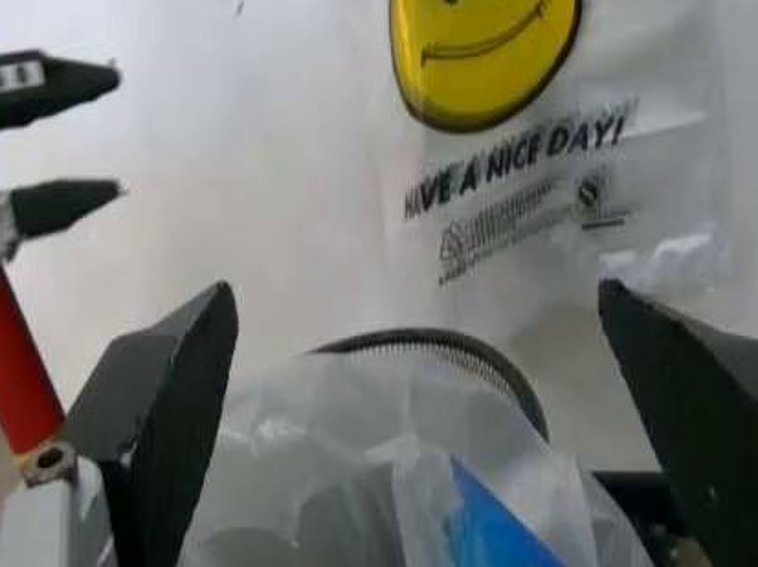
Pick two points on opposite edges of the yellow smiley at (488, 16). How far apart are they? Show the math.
Actual size ≈ 14.0 cm
Endpoints: (390, 16), (579, 16)
Size in pixels = 579 - 390 = 189 px
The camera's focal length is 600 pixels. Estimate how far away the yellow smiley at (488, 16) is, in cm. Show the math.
Depth = focal length · actual size / size in pixels = 600 · 14.0 / 189 = 44.4 cm
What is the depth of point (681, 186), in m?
0.425
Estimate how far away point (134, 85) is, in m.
0.654
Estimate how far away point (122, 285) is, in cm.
77.7
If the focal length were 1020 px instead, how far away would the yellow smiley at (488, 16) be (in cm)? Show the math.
Depth = focal length · actual size / size in pixels = 1020 · 14.0 / 189 = 75.6 cm
